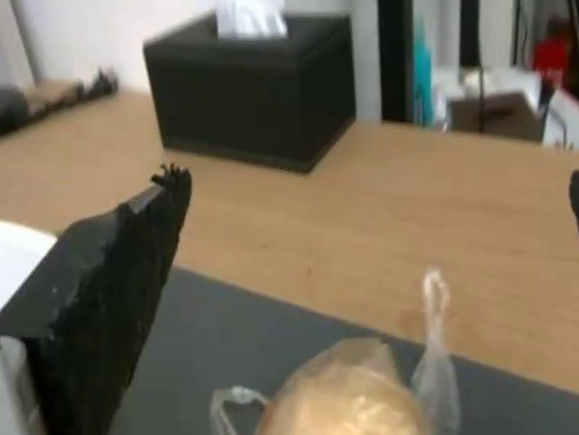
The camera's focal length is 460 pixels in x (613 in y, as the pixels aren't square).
farther from viewpoint point (488,88) vs point (107,161): point (488,88)
point (499,205) z distance from camera: 371 mm
distance between point (488,88) and point (263,114): 619 mm
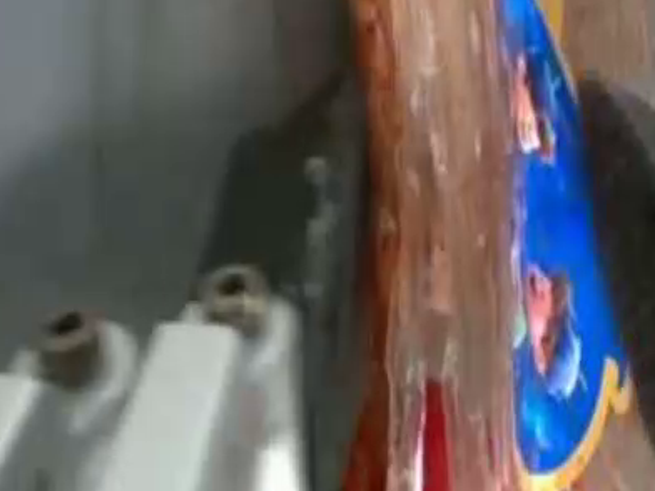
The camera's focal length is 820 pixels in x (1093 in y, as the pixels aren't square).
farther from viewpoint point (206,99) vs point (288,149): point (206,99)
point (146,107) z distance from camera: 121 mm
distance between point (0,111) and point (146,107): 22 mm
